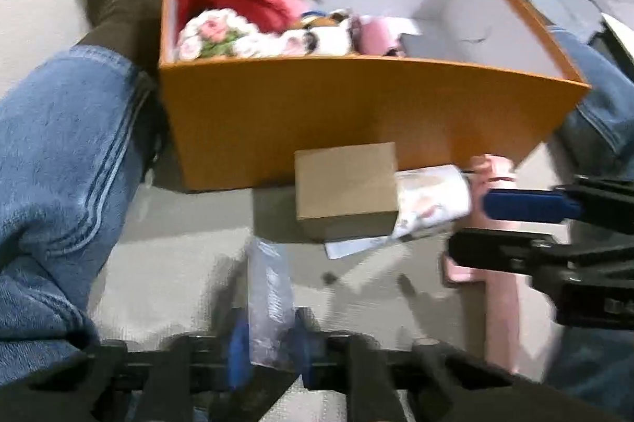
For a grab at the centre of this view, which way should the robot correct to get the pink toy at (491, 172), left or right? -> right
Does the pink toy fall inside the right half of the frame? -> yes
